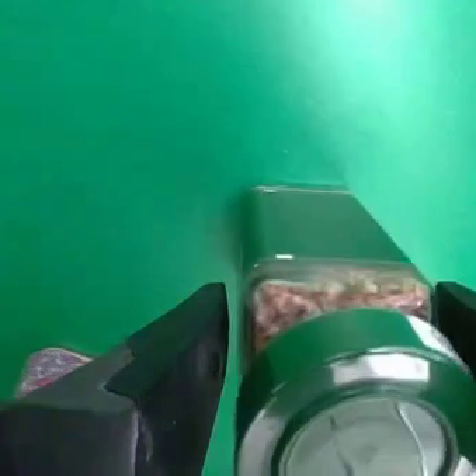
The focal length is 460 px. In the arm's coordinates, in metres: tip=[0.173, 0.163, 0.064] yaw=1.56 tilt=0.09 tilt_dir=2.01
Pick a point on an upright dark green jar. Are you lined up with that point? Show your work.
Upright dark green jar: at (333, 271)
Spot straight below the gripper: (339, 303)
Error right in the picture: about -0.004 m
Error up in the picture: about 0.013 m
Picture right, in the arm's axes = (cos(yaw), sin(yaw)) = (cos(1.56), sin(1.56)) = (0.011, 1.000)
Picture up, in the arm's axes = (-sin(yaw), cos(yaw)) = (-1.000, 0.011)
Move = error right * picture right + error up * picture up = -0.004 * (0.011, 1.000) + 0.013 * (-1.000, 0.011) = (-0.013, -0.004) m
Goal = tip + move = (0.173, 0.163) + (-0.013, -0.004) = (0.160, 0.159) m
Length of the move = sqrt((-0.013)^2 + (-0.004)^2) = 0.014 m
Lined up (within 0.02 m)? 0.014 < 0.02, so yes
